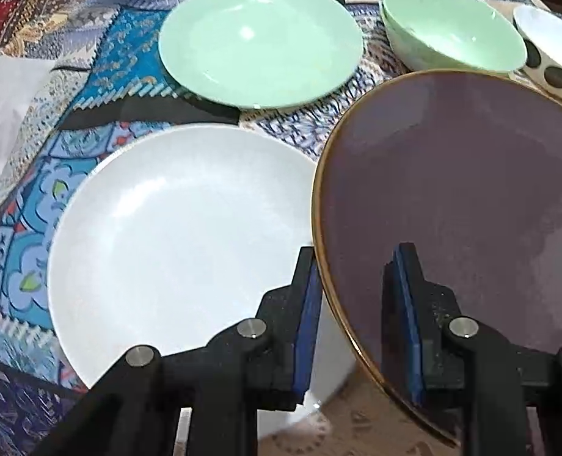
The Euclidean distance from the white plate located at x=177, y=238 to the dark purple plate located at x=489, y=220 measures 6.9 inches.
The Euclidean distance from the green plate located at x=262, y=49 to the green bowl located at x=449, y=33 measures 7.6 inches.
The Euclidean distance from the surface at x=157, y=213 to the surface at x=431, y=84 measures 7.0 inches.
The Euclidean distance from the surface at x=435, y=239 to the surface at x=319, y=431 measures 4.9 inches.
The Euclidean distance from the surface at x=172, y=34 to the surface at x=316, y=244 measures 10.6 inches.
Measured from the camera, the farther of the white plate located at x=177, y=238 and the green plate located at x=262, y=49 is the green plate.
